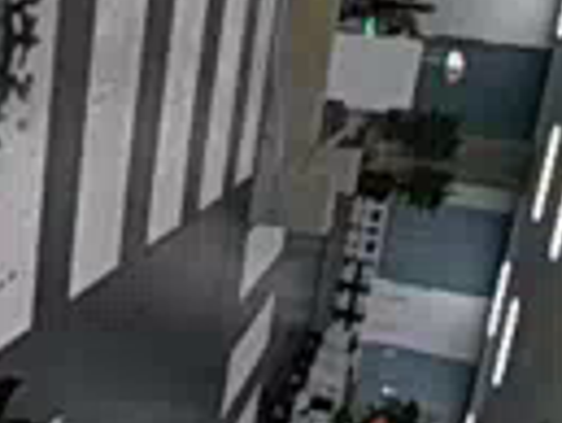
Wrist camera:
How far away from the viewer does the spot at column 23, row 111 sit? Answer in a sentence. The spot at column 23, row 111 appears at a camera distance of 2.66 m.
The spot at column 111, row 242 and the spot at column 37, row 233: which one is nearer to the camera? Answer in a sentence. Of the spot at column 111, row 242 and the spot at column 37, row 233, nearest the camera position is the spot at column 37, row 233.
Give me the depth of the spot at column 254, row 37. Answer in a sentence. Looking through the camera, the spot at column 254, row 37 is about 5.84 m away.
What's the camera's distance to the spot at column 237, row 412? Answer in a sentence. The distance from the camera to the spot at column 237, row 412 comes out to 8.11 m.
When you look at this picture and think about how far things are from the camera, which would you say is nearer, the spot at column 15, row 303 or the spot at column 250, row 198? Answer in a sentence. Of the two, the spot at column 15, row 303 and the spot at column 250, row 198, the one nearest the camera is the spot at column 15, row 303.
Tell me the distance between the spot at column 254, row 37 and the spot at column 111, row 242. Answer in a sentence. In the real scene, the spot at column 254, row 37 and the spot at column 111, row 242 are separated by 2.47 m, point to point.
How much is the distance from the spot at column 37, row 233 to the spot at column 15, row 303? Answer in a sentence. Going straight from the spot at column 37, row 233 to the spot at column 15, row 303 covers 0.23 m.
